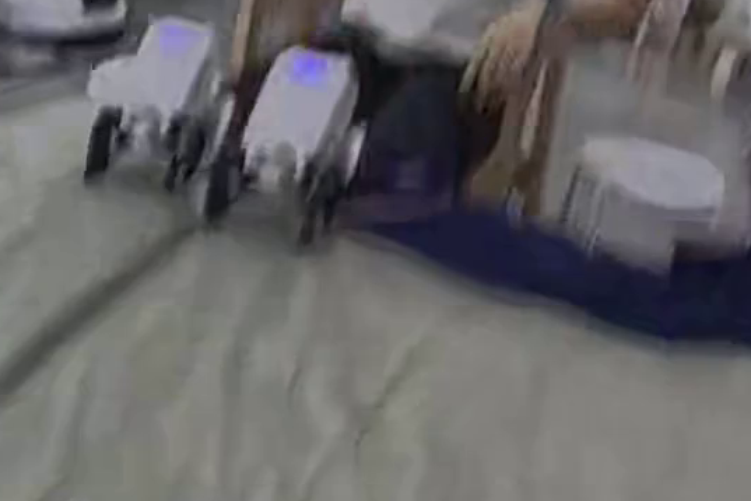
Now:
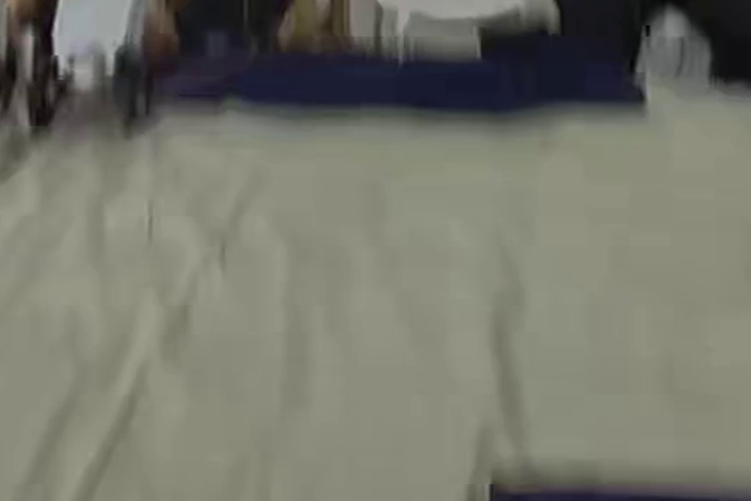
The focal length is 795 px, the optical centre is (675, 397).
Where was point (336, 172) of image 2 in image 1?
[497, 370]
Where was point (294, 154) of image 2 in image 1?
[459, 335]
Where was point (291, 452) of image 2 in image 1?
out of view
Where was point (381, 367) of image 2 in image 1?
out of view
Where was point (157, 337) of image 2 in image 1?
out of view
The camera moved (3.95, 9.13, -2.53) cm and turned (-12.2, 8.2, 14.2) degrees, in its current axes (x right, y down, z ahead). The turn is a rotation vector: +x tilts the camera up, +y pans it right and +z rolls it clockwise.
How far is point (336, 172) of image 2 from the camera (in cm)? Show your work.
In image 1: (497, 370)
Lens distortion: too large to triangulate
Estimated depth ~ 65.9 cm
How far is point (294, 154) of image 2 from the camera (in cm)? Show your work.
In image 1: (459, 335)
Lens distortion: too large to triangulate
Estimated depth ~ 67.5 cm
